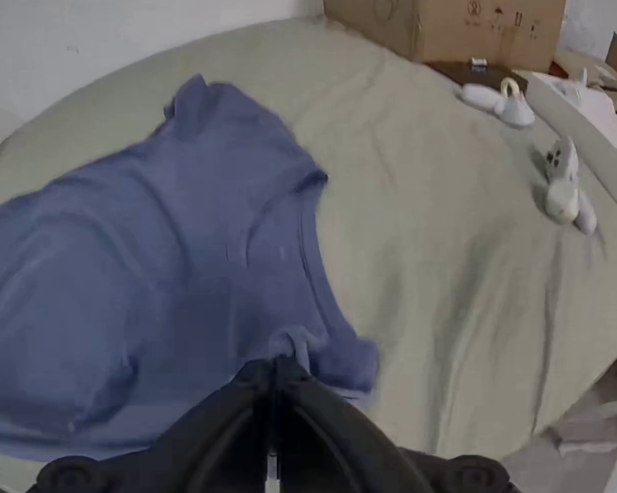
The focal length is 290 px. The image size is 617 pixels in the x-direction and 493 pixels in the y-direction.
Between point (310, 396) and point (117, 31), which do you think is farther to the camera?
point (117, 31)

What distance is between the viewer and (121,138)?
16.52 inches

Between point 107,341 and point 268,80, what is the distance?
49.2 cm

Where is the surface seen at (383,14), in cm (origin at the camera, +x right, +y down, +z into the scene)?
(19.9, -54.7, 52.9)

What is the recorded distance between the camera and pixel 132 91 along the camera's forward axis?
0.56 meters

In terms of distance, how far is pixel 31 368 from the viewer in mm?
192

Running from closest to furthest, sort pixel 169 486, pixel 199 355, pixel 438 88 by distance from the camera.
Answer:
1. pixel 169 486
2. pixel 199 355
3. pixel 438 88

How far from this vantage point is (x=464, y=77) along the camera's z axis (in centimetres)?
46.9

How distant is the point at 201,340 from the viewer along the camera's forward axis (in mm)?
214

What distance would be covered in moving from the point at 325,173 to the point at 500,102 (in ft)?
1.14

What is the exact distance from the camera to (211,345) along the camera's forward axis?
21.1cm

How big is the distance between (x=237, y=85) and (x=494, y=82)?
20.87 inches

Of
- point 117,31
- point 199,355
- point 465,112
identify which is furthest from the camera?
point 117,31

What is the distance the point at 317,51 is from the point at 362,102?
0.27 m

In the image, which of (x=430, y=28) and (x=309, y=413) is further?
(x=430, y=28)

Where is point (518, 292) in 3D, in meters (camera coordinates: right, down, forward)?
(0.196, 0.042, 0.221)

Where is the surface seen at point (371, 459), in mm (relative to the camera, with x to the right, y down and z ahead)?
(16, 48, 53)

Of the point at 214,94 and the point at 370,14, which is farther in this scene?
the point at 370,14

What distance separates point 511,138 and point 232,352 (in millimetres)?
468

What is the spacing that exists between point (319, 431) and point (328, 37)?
81.8 centimetres

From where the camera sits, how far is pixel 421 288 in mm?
233

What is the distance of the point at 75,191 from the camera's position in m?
0.35

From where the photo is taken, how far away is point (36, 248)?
0.29 meters
